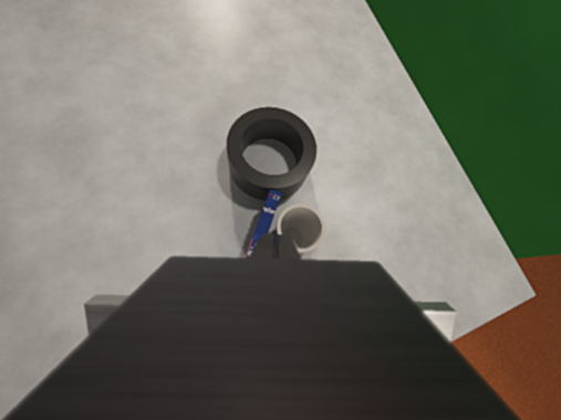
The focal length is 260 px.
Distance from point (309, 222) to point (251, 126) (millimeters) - 138 mm
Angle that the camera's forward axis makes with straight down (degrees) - 18 deg
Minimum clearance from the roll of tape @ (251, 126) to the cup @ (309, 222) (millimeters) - 27 mm
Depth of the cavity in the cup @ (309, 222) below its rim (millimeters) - 60 mm
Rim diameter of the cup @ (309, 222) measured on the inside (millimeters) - 45 mm
